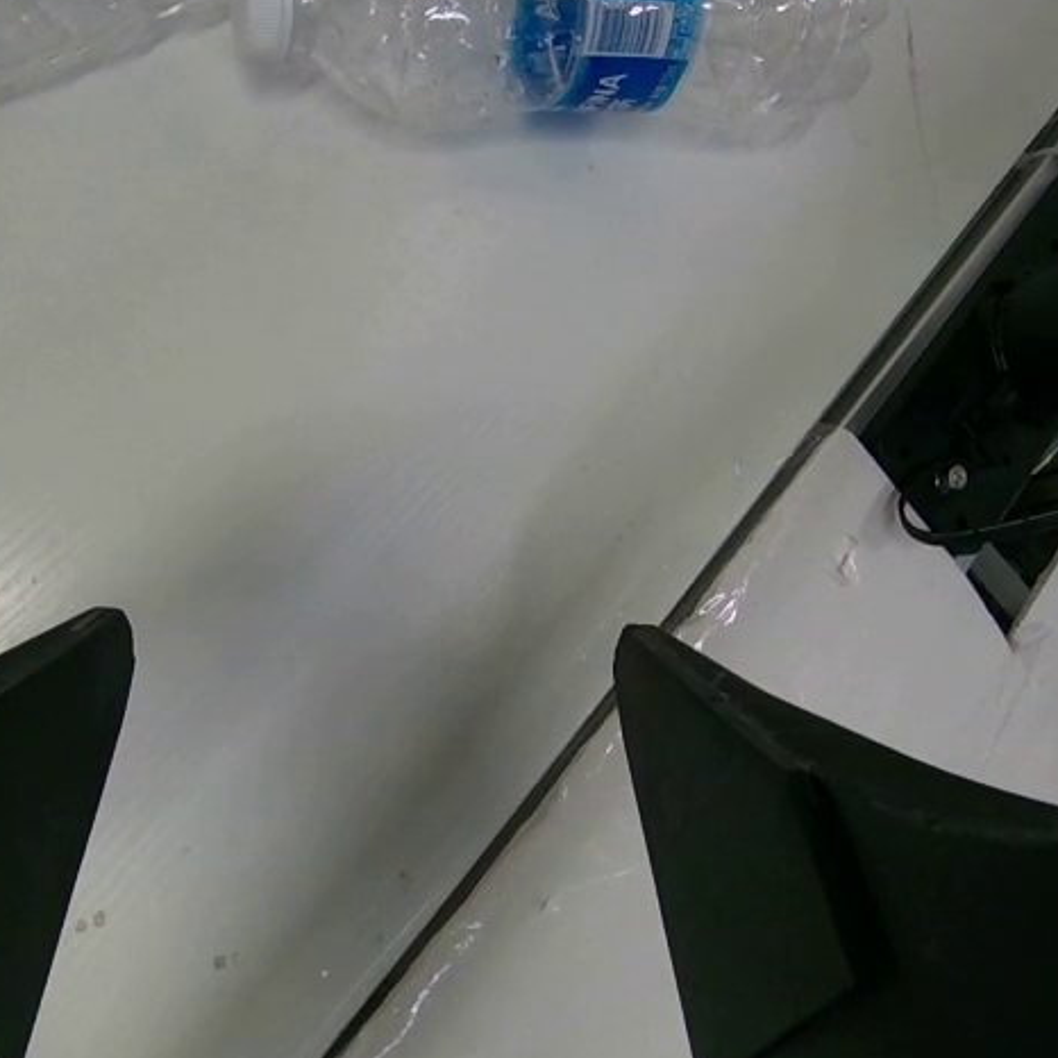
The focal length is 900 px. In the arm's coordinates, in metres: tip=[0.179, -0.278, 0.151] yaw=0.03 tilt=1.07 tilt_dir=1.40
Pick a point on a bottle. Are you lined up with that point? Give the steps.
Bottle: pixel (745, 62)
Spot straight below the gripper: (240, 652)
Offset right in the picture: about 0.167 m
Offset up in the picture: about 0.212 m
Picture right, in the arm's axes = (cos(yaw), sin(yaw)) = (cos(0.03), sin(0.03)) = (1.000, 0.030)
Picture up, in the arm's axes = (-sin(yaw), cos(yaw)) = (-0.030, 1.000)
Move = offset right * picture right + offset up * picture up = 0.167 * (1.000, 0.030) + 0.212 * (-0.030, 1.000) = (0.161, 0.217) m
Goal = tip + move = (0.179, -0.278) + (0.161, 0.217) = (0.340, -0.061) m
Length of the move = sqrt(0.161^2 + 0.217^2) = 0.270 m
Lined up (within 0.02 m)? 0.270 >= 0.02, so no
